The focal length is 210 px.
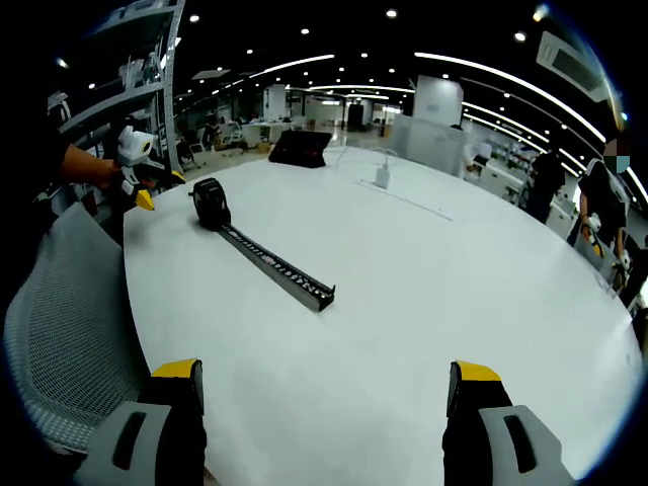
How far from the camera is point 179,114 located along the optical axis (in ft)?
11.937

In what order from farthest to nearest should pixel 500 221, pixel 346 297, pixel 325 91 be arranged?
pixel 325 91 > pixel 500 221 > pixel 346 297

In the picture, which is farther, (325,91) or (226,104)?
(325,91)

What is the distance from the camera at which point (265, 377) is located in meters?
0.164

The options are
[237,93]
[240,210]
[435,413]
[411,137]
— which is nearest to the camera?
[435,413]

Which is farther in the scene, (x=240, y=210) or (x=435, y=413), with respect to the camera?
(x=240, y=210)

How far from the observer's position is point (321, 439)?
123 mm

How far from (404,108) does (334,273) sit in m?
5.924

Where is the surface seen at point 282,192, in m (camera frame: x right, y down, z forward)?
(-0.097, -0.149, 0.465)

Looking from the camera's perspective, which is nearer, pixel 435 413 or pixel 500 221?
pixel 435 413

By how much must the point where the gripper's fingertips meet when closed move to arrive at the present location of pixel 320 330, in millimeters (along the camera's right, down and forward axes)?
(-9, 10, 81)

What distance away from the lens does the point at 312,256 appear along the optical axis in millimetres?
296

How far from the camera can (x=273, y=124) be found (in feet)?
12.851

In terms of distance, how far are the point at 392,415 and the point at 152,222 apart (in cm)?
55.1

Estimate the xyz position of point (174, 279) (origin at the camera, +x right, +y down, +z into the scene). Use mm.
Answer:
(-209, 30, 244)

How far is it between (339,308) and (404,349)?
0.083 m

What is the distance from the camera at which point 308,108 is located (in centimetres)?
487.6

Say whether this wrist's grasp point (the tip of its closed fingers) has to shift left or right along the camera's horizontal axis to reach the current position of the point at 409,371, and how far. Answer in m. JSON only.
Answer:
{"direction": "right", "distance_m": 0.075}

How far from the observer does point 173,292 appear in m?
0.227

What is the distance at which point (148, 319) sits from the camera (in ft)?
0.618

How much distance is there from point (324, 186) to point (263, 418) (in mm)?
482

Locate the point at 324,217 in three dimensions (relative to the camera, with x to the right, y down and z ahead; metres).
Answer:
(-0.002, -0.075, 0.382)

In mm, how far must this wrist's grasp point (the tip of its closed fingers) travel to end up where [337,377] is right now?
61

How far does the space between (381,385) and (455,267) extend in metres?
0.224

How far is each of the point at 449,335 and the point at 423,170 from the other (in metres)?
0.767

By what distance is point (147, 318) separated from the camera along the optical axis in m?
0.189

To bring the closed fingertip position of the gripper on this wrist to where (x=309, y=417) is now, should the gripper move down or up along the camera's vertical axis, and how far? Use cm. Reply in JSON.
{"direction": "down", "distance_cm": 6.6}
